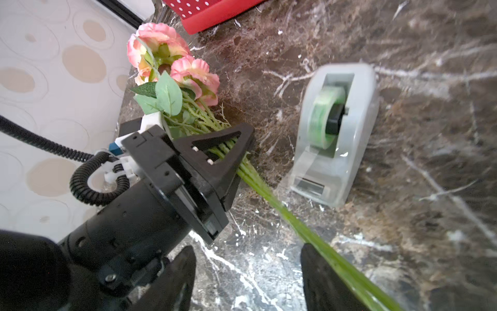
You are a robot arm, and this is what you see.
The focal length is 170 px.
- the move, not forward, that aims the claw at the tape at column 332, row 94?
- 6.8 cm to the right and 6.5 cm up, roughly.
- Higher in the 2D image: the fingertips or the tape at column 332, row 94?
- In the 2D image, the tape at column 332, row 94 appears higher than the fingertips.
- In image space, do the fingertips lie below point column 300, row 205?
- Yes.
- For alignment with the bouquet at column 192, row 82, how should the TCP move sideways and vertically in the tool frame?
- You'd go 7.4 cm to the left and 6.5 cm up.
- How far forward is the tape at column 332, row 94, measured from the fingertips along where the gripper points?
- Roughly 8.5 cm ahead of the tips.
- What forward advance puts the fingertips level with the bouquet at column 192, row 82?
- 18.0 cm more.
